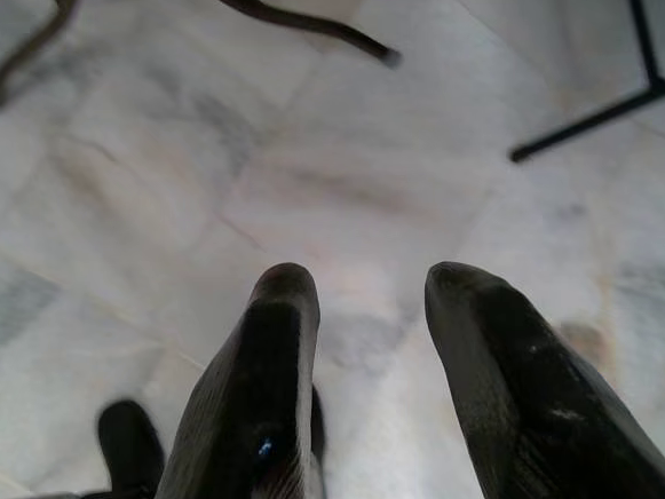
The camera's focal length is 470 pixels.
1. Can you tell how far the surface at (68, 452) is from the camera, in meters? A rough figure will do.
Approximately 0.61 m
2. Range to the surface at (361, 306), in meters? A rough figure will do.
Approximately 0.65 m
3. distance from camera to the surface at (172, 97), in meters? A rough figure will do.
Approximately 0.74 m
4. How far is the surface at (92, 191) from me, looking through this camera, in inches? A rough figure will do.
Approximately 27 in
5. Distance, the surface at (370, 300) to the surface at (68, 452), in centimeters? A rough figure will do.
Approximately 46 cm
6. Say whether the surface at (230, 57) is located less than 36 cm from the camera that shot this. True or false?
False
